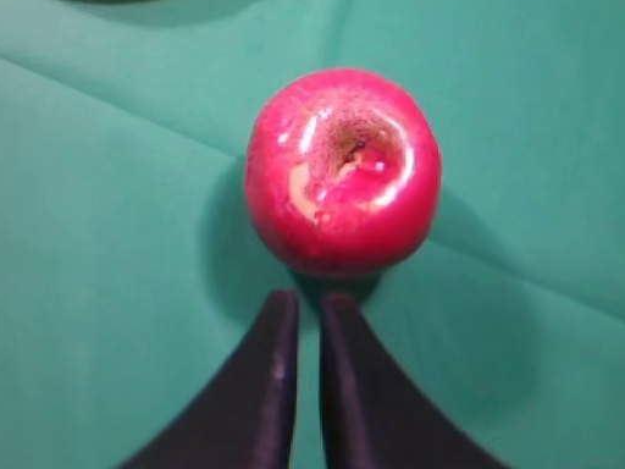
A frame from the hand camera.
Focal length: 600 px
- Jaw opening for the apple at 343,170? A rough figure will do.
- 3 inches.
- From the camera, how far is the apple at 343,170? A rough figure will do.
- 8 inches.
